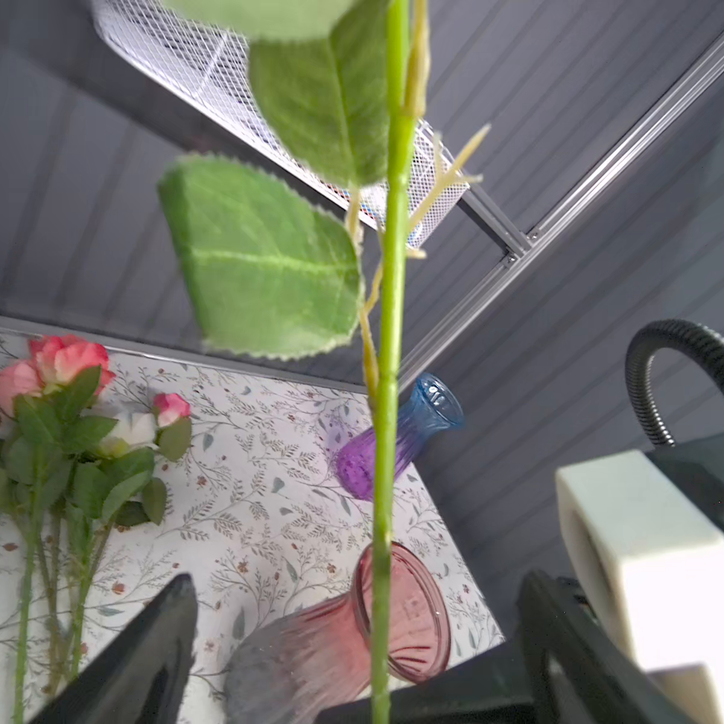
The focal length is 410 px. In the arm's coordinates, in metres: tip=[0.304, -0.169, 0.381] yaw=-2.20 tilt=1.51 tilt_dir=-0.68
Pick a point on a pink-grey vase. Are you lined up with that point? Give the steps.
Pink-grey vase: at (342, 632)
Where the gripper would land if lowered vertically: below the picture
Error right in the picture: about 0.137 m
Error up in the picture: about 0.114 m
Picture right, in the arm's axes = (cos(yaw), sin(yaw)) = (cos(-2.20), sin(-2.20)) = (-0.589, -0.808)
Picture up, in the arm's axes = (-sin(yaw), cos(yaw)) = (0.808, -0.589)
Move = error right * picture right + error up * picture up = 0.137 * (-0.589, -0.808) + 0.114 * (0.808, -0.589) = (0.011, -0.178) m
Target = tip + move = (0.304, -0.169) + (0.011, -0.178) = (0.315, -0.347) m
Length of the move = sqrt(0.011^2 + (-0.178)^2) = 0.178 m
Lined up (within 0.02 m)? 0.178 >= 0.02, so no
